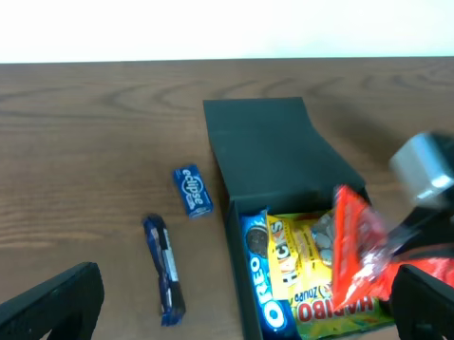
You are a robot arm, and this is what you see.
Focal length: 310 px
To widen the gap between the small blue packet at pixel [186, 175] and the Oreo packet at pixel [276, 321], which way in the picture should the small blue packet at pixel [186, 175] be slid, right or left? left
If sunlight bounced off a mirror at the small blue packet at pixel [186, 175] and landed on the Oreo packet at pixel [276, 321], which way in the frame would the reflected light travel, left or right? right
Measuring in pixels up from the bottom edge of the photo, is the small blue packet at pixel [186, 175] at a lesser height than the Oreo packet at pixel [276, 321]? no
